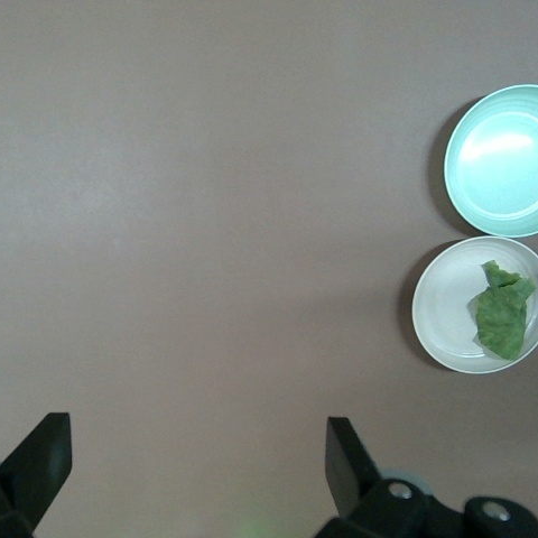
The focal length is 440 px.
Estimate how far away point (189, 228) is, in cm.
61.7
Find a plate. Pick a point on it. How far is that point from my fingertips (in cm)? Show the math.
Where the fingertips would meet: pixel (199, 438), depth ≈ 16.4 cm
Plate: pixel (512, 168), depth ≈ 59.5 cm
Ahead = object depth − fingertip depth = 59.5 − 16.4 = 43.1 cm
Right of the fingertips ≈ 40.6 cm
Down from the fingertips ≈ -20.8 cm
Distance = √(ahead² + right² + down²) = √(43.1² + 40.6² + (-20.8)²) = 62.8 cm
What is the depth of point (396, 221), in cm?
61.3
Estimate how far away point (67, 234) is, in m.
0.621
